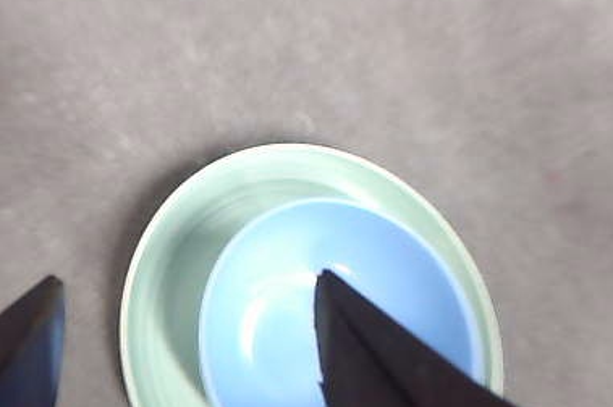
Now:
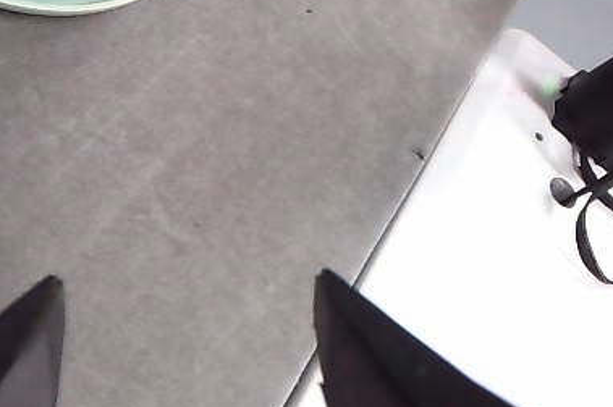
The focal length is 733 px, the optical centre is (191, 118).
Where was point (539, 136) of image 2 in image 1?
out of view
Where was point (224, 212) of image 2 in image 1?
out of view
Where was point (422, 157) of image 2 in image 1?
out of view
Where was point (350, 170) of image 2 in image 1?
out of view
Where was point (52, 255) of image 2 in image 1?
out of view
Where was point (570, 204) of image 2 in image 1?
out of view
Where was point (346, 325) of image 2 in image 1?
on the gripper
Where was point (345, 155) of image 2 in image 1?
out of view
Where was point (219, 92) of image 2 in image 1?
out of view
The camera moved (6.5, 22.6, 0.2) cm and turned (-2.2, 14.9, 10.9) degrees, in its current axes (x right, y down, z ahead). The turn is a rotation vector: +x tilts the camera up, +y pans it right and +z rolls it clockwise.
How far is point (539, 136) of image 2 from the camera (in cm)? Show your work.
Match in image 1: out of view, so can't triangulate
Depth by eye ≈ 47.2 cm
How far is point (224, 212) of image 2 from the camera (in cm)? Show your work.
Match in image 1: out of view, so can't triangulate
Depth by eye ≈ 36.0 cm
